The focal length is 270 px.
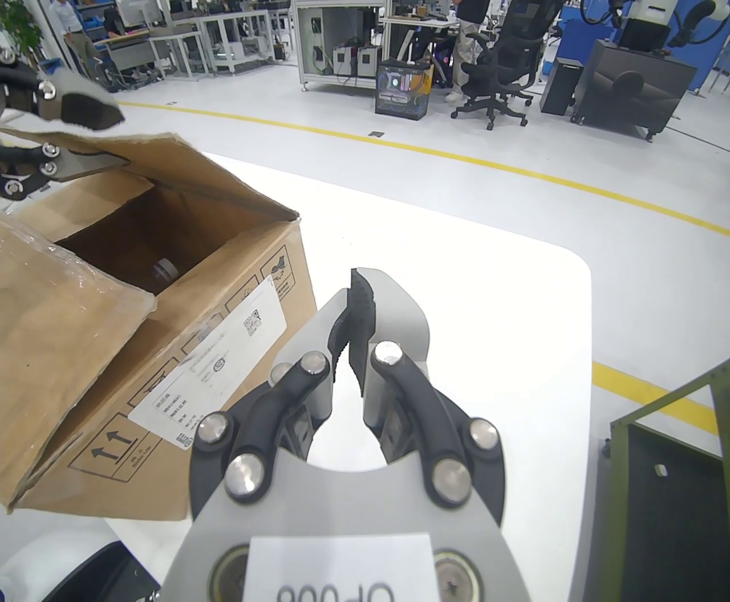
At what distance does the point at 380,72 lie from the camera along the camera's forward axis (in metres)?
2.500

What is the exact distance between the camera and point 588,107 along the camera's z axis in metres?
2.525

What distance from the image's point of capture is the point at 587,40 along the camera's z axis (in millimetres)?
2784

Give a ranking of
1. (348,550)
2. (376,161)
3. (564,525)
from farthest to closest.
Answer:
(376,161), (564,525), (348,550)

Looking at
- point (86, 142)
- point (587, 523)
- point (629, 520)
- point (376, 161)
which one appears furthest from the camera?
point (376, 161)

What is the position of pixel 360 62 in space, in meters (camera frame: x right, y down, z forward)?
(0.051, -2.488, 2.849)

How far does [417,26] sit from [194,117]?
242.6 cm

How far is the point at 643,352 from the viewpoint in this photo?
3.335 ft

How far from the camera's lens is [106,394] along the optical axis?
14.6 cm

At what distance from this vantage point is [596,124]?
2.614 m

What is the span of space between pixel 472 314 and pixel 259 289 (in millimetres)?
273

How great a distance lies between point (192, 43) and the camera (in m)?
3.962

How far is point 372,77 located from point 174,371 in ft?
11.959

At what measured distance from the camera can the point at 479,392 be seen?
0.966ft

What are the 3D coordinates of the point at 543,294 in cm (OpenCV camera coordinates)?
(26.8, 0.5, 38.0)

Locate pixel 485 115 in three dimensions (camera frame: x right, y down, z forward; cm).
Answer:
(132.5, -180.0, 268.4)

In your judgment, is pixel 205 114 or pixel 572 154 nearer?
pixel 572 154

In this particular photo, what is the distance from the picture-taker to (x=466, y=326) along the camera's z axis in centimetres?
34.8

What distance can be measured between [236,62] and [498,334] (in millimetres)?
5523

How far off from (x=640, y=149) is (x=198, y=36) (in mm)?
5867

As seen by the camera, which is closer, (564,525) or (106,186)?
(564,525)

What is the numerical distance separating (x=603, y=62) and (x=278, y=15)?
16.570ft
